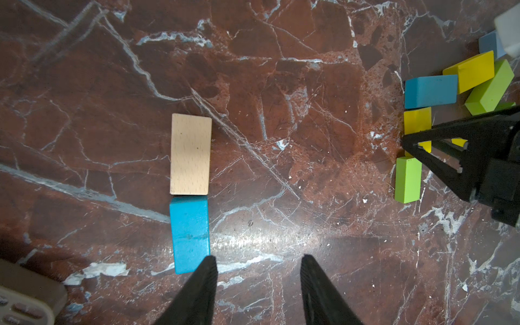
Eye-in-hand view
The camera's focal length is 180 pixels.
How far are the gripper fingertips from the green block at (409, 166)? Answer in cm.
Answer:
21.1
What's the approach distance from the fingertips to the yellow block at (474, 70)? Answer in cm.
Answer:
17.1
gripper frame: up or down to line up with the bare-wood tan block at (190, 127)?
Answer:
up
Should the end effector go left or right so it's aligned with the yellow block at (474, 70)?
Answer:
right
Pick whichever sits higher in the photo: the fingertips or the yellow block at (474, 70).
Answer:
The yellow block at (474, 70).
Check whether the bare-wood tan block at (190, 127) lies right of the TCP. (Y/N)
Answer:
N.
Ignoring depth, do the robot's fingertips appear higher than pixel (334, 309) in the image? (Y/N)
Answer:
Y.
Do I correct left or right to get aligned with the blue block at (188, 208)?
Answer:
left
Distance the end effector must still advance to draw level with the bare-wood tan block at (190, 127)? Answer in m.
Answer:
0.075
